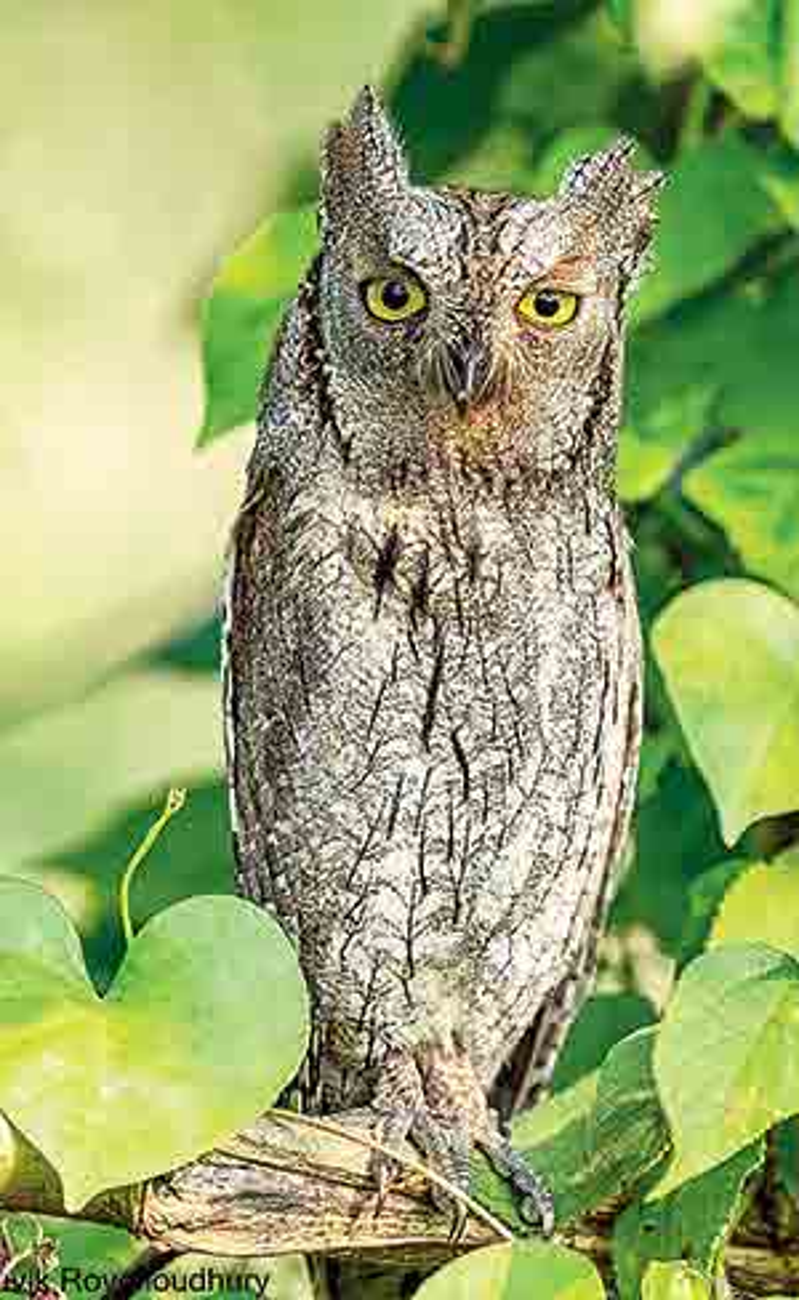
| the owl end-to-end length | 19.4 cm |
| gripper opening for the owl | 7.5 cm |
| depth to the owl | 78.8 cm |
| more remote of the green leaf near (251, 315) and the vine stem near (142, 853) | the green leaf |
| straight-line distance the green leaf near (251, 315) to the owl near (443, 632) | 8.3 cm |
